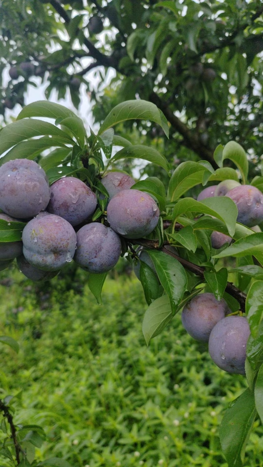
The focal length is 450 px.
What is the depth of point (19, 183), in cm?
36.7
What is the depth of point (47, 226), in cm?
36.8
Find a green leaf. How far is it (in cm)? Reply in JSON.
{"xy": [135, 114], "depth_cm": 43.0}
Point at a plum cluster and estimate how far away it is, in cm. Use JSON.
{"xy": [218, 331], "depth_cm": 38.8}
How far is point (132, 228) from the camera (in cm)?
38.8
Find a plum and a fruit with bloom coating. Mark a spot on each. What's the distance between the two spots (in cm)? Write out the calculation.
Plum: pixel (229, 344), depth ≈ 37.3 cm
Fruit with bloom coating: pixel (48, 242), depth ≈ 36.2 cm
Gap in the image plane ≈ 17.1 cm
Depth gap = 37.3 - 36.2 = 1.1 cm
Straight-line distance = √(gap in the image plane² + depth gap²) = √(17.1² + 1.1²) = 17.1 cm
